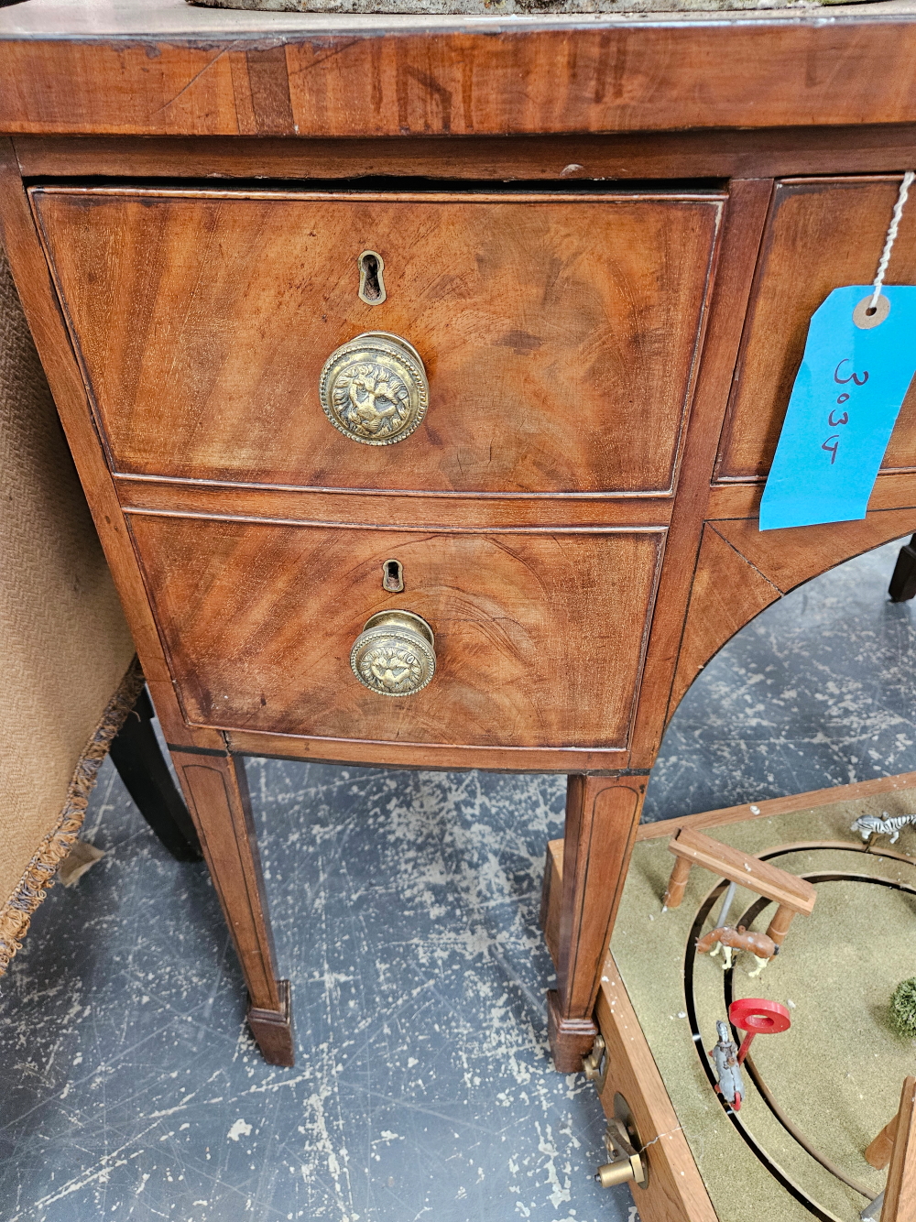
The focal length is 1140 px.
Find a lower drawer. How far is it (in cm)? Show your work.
Pixel: (469, 594)
Opposite edges: (154, 613), (641, 642)
Size in the image = √((641 − 154)² + (642 − 613)²) = 488 px
Actual size ≈ 26.2 cm
Depth = focal length × actual size / size in the image = 1140 × 26.2 / 488 = 61.2 cm
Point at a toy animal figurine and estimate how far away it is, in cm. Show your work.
Pixel: (727, 1067)
Opposite edges: (720, 1020), (736, 1111)
Size in the image = √((736 − 720)² + (1111 − 1020)²) = 92 px
Actual size ≈ 6.4 cm
Depth = focal length × actual size / size in the image = 1140 × 6.4 / 92 = 79.3 cm
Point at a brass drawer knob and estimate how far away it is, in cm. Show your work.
Pixel: (376, 388)
Opposite edges: (369, 332), (380, 445)
Size in the image = √((380 − 369)² + (445 − 332)²) = 114 px
Actual size ≈ 5.1 cm
Depth = focal length × actual size / size in the image = 1140 × 5.1 / 114 = 51.0 cm
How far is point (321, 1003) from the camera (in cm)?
97.0
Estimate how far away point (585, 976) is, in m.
0.821
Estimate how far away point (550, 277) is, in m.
0.492
